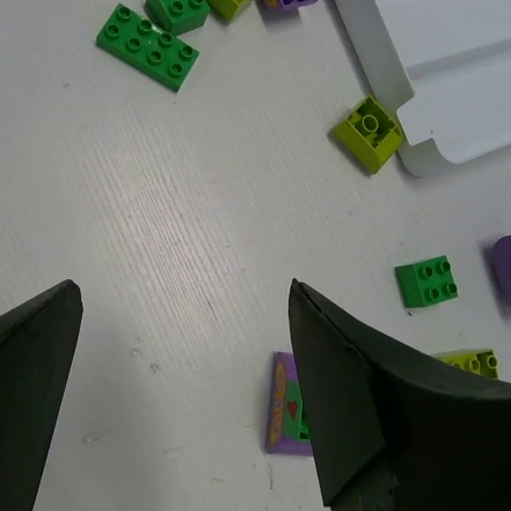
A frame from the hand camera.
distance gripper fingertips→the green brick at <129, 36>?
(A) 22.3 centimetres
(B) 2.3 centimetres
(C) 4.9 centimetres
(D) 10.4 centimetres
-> A
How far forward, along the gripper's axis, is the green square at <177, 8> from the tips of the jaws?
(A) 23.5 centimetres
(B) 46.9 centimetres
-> A
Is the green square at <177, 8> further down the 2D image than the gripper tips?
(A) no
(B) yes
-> A
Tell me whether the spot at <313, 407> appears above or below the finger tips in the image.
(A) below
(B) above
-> A
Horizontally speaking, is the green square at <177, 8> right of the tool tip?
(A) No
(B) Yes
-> A
